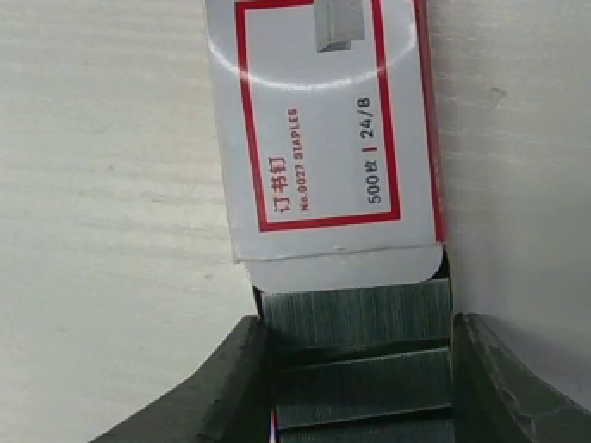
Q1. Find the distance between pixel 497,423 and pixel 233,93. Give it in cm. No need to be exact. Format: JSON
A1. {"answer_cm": 8}

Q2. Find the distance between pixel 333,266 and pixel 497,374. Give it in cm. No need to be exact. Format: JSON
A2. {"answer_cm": 4}

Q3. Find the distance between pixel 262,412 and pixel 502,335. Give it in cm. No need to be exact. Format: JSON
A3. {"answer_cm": 6}

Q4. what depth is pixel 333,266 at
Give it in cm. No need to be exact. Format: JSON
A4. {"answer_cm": 14}

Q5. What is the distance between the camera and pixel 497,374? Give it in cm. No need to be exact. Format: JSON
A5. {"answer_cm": 10}

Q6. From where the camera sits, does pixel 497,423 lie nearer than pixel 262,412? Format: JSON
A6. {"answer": true}

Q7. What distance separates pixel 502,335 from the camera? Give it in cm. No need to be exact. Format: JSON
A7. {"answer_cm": 15}

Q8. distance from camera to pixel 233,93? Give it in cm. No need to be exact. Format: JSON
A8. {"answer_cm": 14}

